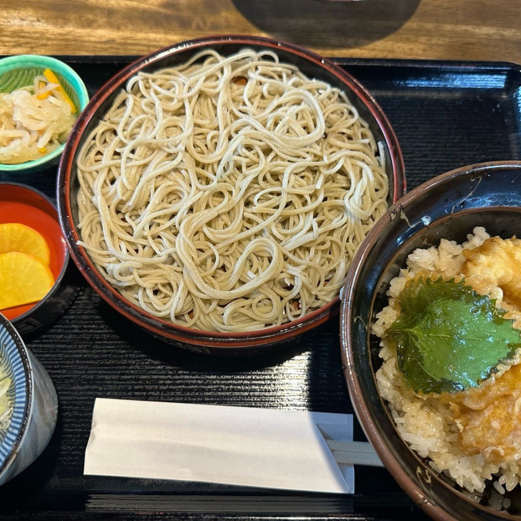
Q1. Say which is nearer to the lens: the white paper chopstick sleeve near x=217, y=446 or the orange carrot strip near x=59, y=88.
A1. the white paper chopstick sleeve

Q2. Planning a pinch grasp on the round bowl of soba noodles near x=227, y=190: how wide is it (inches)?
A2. about 7.9 in

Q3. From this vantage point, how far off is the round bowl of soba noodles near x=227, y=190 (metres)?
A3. about 0.358 m

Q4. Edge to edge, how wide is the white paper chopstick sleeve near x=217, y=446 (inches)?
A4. about 1.6 in

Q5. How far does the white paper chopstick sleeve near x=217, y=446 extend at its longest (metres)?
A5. about 0.141 m

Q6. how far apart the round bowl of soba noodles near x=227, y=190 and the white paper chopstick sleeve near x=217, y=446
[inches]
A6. about 5.7 in

